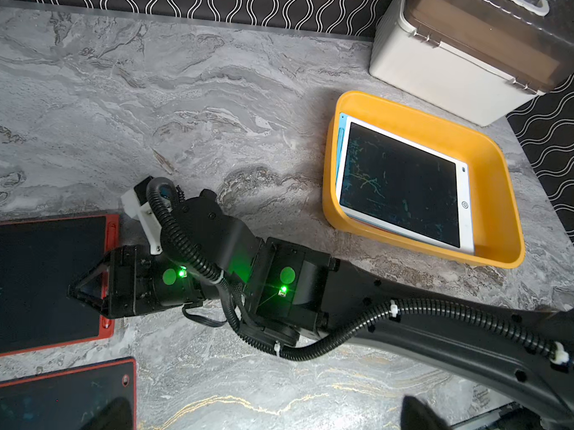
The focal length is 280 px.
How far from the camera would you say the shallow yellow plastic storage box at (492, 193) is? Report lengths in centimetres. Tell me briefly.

About 58.2 centimeters from the camera.

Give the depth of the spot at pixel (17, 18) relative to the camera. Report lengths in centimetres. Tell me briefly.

Maybe 41.3 centimeters.

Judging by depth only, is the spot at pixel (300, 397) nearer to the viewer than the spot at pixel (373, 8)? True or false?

True.

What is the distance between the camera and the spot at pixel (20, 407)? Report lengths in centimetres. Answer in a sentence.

It's about 32.0 centimeters away.

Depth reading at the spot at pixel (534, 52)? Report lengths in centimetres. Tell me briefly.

Estimated at 52.1 centimeters.

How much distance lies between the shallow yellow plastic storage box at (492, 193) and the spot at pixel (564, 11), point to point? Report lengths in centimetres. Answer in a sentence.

That's roughly 33.3 centimeters.

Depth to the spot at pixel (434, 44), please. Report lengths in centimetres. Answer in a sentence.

It's 54.8 centimeters away.

